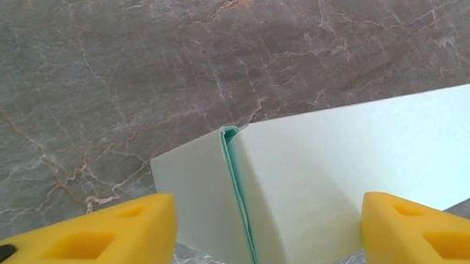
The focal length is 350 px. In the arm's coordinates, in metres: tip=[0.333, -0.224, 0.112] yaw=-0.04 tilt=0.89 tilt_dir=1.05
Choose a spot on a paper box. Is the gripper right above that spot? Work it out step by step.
Paper box: at (269, 192)
Where the gripper would land: (266, 210)
Gap right in the image ≈ 0.000 m
Gap up in the image ≈ 0.005 m
Image right, in the arm's axes = (cos(yaw), sin(yaw)) = (cos(-0.04), sin(-0.04)) = (0.999, -0.040)
Image up, in the arm's axes = (-sin(yaw), cos(yaw)) = (0.040, 0.999)
Move = gap right * image right + gap up * image up = 0.000 * (0.999, -0.040) + 0.005 * (0.040, 0.999) = (0.000, 0.005) m
Goal = tip + move = (0.333, -0.224) + (0.000, 0.005) = (0.333, -0.219) m
Length of the move = sqrt(0.000^2 + 0.005^2) = 0.005 m
Lined up (within 0.02 m)? 0.005 < 0.02, so yes
